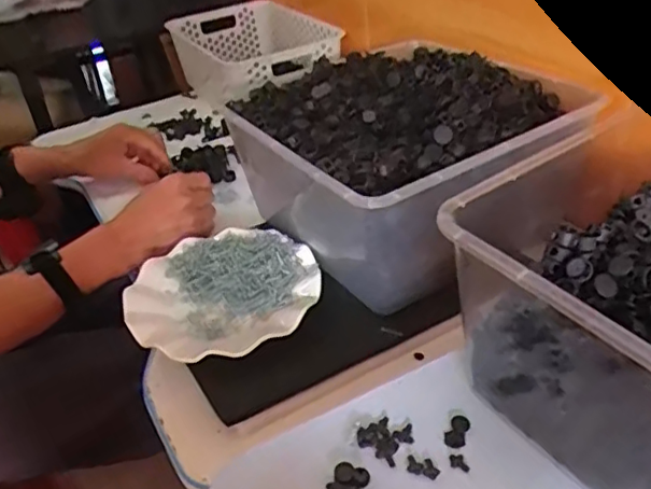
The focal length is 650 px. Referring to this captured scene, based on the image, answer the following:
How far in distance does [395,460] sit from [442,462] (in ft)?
0.096

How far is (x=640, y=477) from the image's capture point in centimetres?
35.3

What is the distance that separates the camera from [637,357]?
0.280 m

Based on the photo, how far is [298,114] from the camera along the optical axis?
680 millimetres

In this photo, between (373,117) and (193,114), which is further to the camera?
(193,114)

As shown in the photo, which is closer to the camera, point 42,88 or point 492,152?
point 492,152

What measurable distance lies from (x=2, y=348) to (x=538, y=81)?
2.031 ft

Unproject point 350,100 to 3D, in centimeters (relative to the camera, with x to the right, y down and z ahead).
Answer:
(2.7, -15.7, 70.9)

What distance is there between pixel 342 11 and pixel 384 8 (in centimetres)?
16.1

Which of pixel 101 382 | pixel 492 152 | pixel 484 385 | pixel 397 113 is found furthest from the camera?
pixel 101 382

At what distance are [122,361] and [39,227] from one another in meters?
0.296

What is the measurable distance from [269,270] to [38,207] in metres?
0.477

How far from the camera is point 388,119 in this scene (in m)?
0.679

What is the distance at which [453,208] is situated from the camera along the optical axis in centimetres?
37.7

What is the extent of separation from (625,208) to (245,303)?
33.9 centimetres

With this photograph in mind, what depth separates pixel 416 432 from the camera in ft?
1.386

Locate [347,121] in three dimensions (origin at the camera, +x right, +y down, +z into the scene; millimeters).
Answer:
(23, -132, 694)

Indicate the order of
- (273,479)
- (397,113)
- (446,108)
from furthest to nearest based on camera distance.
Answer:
(397,113), (446,108), (273,479)

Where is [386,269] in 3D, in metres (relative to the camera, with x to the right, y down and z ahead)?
(0.054, 0.022, 0.569)

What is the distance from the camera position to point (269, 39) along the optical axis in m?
1.333

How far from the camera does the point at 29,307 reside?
65.9 cm

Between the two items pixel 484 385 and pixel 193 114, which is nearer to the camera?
pixel 484 385

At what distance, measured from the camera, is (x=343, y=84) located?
72.6 centimetres
